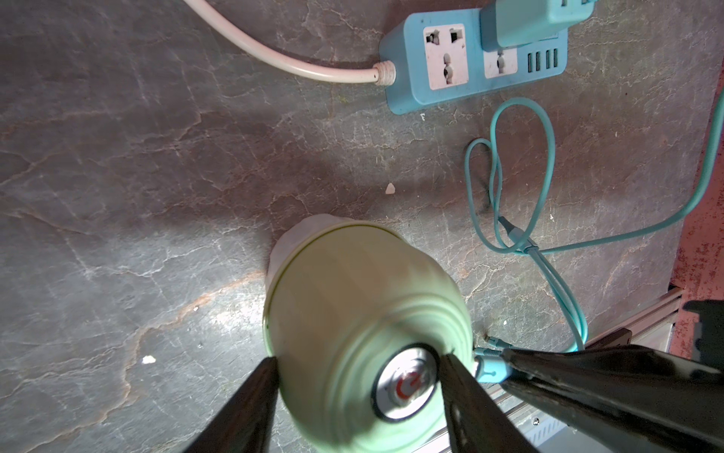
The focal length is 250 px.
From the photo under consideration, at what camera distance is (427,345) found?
3.49 inches

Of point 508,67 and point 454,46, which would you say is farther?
point 508,67

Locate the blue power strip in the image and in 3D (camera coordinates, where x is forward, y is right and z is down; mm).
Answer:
(407,102), at (170, 33, -77)

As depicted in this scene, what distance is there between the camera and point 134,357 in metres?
0.153

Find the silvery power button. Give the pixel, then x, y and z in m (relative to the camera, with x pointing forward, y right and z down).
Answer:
(405,386), at (0.088, 0.016, 0.052)

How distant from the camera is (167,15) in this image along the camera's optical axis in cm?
13.1

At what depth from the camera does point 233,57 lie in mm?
146

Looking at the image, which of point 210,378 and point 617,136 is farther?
point 617,136

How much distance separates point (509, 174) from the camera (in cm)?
25.4

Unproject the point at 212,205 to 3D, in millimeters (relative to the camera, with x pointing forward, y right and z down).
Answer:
(155, -89, -11)

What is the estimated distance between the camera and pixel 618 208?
35.3 centimetres

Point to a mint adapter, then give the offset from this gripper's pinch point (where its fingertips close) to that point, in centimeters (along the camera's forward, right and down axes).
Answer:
(536, 20), offset (4.6, 9.9, -15.8)

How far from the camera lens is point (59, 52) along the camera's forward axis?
0.119 m

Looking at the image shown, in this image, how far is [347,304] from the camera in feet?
0.275

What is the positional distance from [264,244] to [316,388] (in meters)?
0.111

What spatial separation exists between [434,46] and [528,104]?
5.68 inches

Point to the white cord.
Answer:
(298, 66)

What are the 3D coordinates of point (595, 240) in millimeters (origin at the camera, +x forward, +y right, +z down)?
(321, 299, 18)

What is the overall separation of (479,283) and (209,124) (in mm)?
267

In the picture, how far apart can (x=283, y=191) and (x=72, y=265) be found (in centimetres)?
11.5
